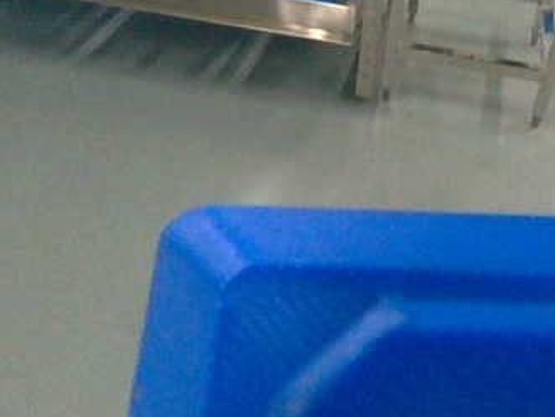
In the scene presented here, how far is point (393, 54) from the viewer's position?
199.0cm

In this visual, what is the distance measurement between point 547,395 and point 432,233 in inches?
1.05

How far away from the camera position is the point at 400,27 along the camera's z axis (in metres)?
1.937

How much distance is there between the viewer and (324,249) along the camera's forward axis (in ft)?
0.249

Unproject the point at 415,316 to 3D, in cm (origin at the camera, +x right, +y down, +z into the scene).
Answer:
(1.1, 0.9, 5.5)

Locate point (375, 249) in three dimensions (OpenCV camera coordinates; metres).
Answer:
(0.011, 0.005, 0.076)

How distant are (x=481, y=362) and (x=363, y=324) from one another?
0.034ft

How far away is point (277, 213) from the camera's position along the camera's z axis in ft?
0.276

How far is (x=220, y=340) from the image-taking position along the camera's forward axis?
7.2 cm

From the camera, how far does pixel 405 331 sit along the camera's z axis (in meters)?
0.054

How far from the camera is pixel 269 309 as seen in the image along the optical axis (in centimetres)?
7.3

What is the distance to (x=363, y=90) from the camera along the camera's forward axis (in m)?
2.052

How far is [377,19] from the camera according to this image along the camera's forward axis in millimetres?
1888

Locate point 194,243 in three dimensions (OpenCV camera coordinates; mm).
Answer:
(-9, 4, 79)
